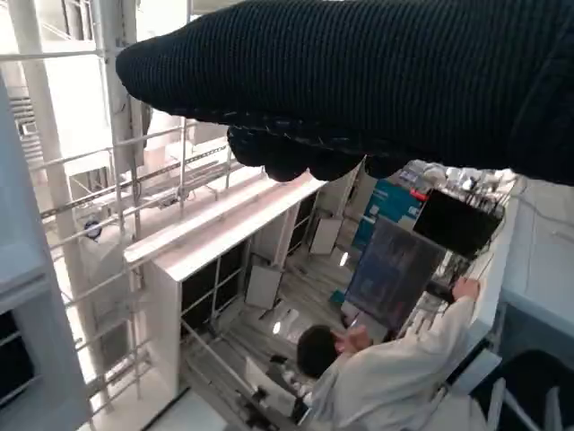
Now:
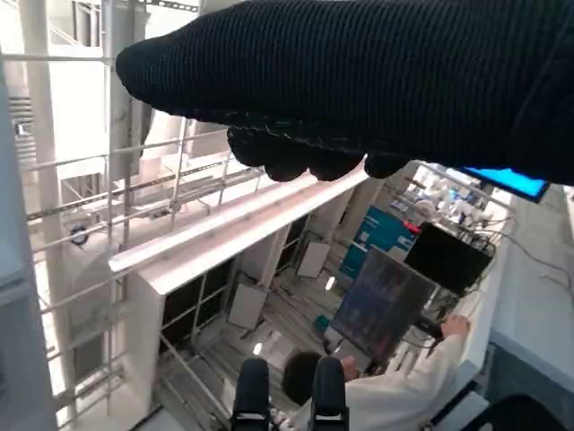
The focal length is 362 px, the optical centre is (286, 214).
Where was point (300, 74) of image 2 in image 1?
on the gripper
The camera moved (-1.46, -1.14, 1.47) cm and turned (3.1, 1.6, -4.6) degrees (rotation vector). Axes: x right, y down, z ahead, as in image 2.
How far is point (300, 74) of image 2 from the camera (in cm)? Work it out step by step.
Match in image 1: it moves with the camera, so can't triangulate
Estimated depth: about 6.1 cm
